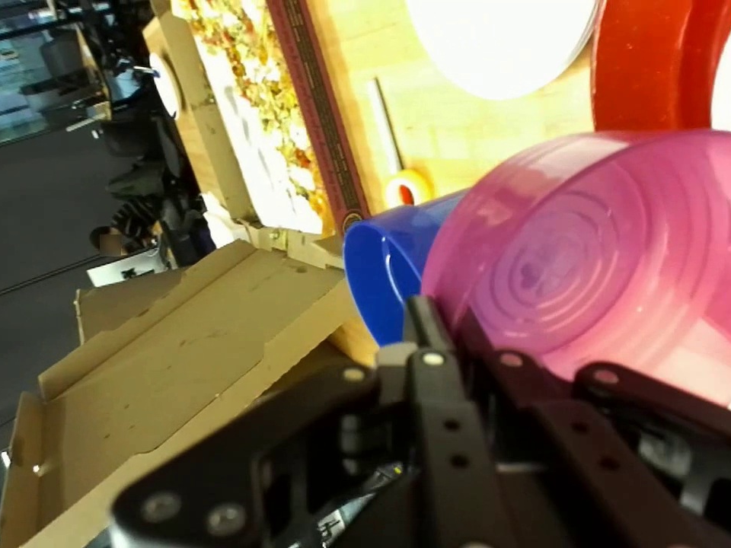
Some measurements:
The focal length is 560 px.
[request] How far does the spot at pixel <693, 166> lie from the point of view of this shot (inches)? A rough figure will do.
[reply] 7 in
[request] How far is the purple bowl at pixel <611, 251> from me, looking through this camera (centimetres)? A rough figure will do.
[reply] 21 cm
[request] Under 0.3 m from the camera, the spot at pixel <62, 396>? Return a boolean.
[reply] false
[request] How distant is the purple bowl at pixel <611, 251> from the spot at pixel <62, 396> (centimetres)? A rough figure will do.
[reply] 80 cm
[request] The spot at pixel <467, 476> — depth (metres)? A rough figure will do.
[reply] 0.08 m
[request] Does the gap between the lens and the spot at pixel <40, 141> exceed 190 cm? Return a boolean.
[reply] true
